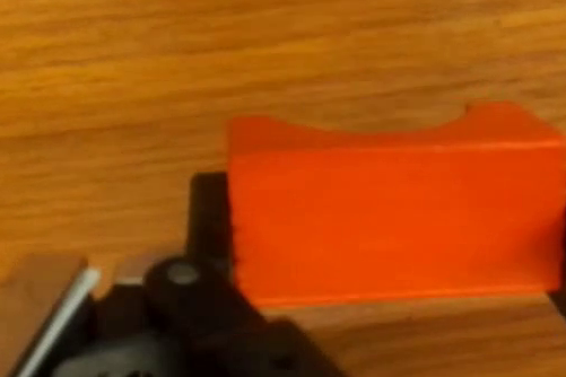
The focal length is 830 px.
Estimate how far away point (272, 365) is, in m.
0.094
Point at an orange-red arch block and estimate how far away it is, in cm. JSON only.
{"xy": [397, 215], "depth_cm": 14.5}
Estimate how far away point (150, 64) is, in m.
0.196
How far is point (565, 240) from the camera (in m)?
0.150
